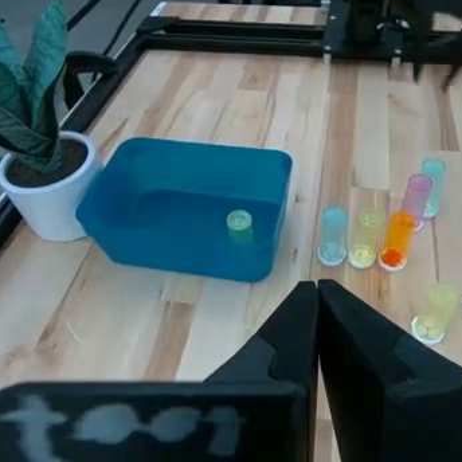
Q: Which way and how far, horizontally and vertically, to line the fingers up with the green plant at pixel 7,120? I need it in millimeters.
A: 230 mm left and 16 mm up.
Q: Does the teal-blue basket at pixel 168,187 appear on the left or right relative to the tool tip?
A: Left.
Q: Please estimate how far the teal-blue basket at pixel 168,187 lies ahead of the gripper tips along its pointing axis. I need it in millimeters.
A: 383 mm.
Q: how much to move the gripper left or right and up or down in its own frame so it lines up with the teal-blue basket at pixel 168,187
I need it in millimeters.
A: 139 mm left and 74 mm down.
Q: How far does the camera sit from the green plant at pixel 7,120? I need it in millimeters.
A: 345 mm.
